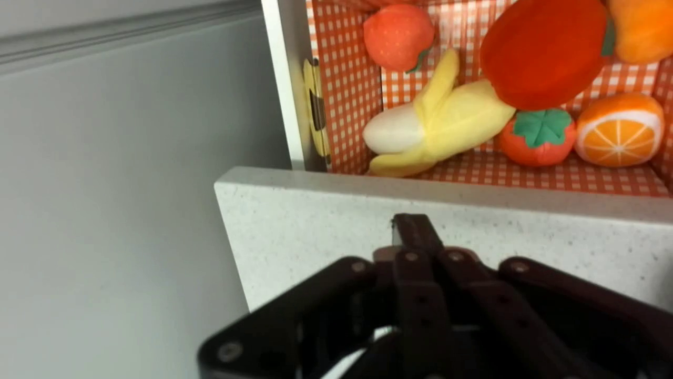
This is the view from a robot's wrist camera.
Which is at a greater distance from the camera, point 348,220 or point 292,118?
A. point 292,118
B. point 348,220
A. point 292,118

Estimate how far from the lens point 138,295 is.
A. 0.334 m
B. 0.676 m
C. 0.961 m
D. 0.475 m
A. 0.334 m

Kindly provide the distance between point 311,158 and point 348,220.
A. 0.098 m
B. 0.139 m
A. 0.098 m

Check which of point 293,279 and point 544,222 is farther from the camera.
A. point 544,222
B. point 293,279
B. point 293,279

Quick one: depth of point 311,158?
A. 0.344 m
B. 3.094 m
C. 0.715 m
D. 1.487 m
A. 0.344 m

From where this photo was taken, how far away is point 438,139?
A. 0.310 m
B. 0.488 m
A. 0.310 m

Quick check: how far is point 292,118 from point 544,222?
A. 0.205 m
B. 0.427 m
A. 0.205 m

